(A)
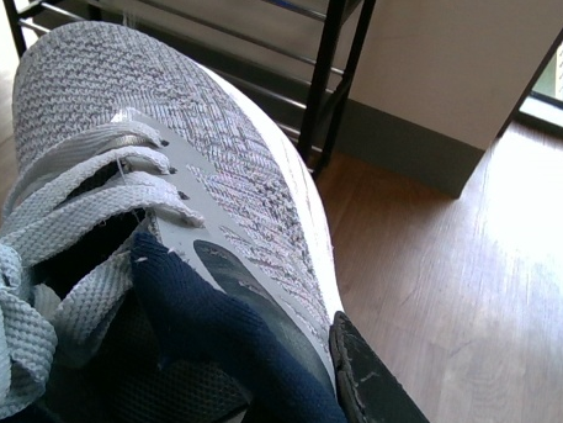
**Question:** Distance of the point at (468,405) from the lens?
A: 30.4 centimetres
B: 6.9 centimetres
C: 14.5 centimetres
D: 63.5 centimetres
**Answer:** D

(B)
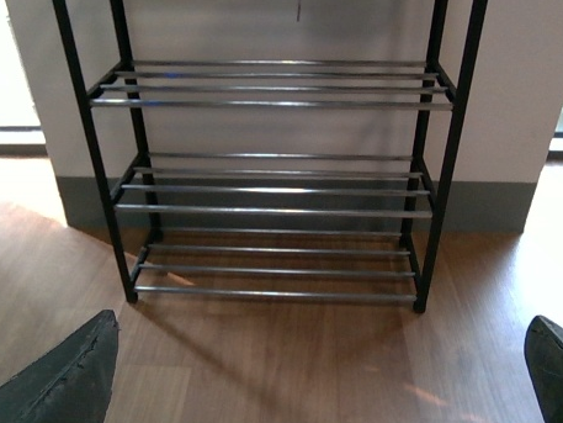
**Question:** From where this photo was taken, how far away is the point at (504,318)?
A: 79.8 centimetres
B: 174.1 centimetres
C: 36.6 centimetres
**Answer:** A

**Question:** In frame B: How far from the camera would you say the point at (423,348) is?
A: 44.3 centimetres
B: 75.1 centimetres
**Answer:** B

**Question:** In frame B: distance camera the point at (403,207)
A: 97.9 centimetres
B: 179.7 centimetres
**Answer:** A

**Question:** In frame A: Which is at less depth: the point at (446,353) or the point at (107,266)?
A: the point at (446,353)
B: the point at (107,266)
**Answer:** B

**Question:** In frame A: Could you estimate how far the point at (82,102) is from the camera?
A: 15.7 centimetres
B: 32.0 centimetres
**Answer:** A

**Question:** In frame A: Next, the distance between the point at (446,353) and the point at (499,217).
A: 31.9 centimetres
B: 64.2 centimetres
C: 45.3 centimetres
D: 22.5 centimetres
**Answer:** A

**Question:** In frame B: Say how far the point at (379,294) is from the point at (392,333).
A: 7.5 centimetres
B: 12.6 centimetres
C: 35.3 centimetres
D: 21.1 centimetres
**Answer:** A

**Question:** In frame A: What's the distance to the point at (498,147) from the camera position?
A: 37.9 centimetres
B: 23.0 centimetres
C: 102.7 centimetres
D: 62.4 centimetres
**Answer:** C

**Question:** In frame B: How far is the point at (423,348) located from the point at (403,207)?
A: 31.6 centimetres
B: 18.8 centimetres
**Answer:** A

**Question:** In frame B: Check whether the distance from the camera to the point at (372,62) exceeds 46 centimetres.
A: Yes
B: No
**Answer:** A

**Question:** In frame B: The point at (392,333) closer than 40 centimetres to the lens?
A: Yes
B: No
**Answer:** B

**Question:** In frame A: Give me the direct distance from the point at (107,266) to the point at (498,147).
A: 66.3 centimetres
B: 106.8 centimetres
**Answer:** B

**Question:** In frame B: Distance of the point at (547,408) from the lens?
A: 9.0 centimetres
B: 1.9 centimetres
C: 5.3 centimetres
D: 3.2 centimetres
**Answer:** A

